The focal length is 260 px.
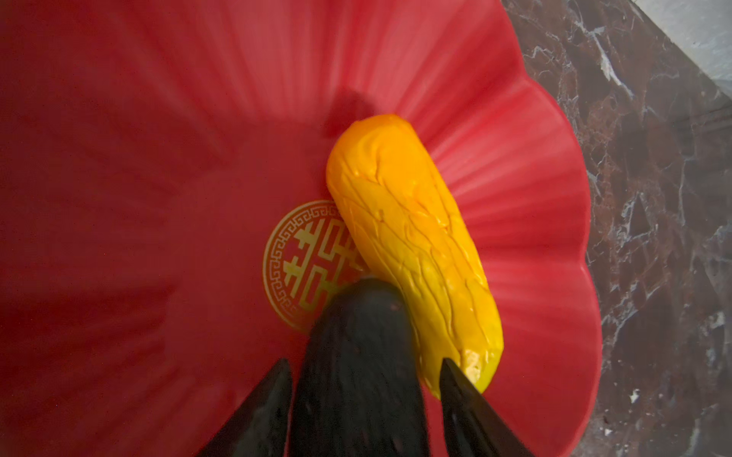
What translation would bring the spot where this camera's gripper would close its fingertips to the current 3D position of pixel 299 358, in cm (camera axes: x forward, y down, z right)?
(2.1, 0.4, -2.8)

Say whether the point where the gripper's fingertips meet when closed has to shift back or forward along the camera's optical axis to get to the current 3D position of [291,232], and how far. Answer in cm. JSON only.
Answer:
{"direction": "forward", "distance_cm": 2.4}

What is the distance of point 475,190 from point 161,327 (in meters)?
0.155

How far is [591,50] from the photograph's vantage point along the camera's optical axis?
248 millimetres

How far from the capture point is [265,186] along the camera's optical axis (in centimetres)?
11.5

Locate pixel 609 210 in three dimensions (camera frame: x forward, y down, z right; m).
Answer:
(0.239, -0.015, 0.228)

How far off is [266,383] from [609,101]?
1.193 feet

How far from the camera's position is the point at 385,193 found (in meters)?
0.096

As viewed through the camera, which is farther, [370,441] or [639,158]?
[639,158]

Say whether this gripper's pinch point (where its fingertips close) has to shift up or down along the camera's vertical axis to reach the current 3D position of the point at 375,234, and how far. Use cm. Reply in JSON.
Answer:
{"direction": "up", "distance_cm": 4.8}

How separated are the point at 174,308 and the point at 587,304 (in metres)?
0.185

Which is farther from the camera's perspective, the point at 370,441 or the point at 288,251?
the point at 288,251

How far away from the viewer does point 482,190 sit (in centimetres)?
14.3

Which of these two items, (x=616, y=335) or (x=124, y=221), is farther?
(x=616, y=335)

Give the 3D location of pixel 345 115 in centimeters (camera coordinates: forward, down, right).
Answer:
(13.0, -5.3, -1.0)

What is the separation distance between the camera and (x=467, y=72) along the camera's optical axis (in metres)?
0.122

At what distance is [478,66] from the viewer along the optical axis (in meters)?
0.121

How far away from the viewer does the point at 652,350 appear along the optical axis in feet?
0.827

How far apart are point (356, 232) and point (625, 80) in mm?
357

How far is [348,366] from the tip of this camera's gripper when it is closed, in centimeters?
1.6

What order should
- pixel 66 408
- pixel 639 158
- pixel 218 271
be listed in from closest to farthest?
pixel 66 408
pixel 218 271
pixel 639 158

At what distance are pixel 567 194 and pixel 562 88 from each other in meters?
0.150

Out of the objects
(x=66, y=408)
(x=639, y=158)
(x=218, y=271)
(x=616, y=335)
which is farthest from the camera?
(x=639, y=158)

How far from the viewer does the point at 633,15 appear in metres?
0.291

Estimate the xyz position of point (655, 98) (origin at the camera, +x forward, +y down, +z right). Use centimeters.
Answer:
(29.9, -14.1, 33.9)

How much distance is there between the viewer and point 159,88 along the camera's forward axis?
0.087m

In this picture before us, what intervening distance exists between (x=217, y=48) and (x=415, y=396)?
5.23 inches
